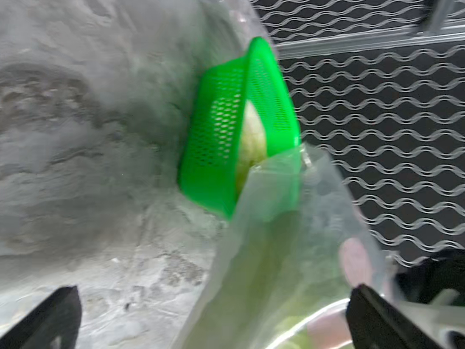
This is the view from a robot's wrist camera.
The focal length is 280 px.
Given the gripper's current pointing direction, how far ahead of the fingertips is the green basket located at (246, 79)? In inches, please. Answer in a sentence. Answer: Projected onto the approach axis, the distance from the fingertips to the green basket located at (246, 79) comes to 11.6 in.
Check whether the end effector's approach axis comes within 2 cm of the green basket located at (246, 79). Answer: No.
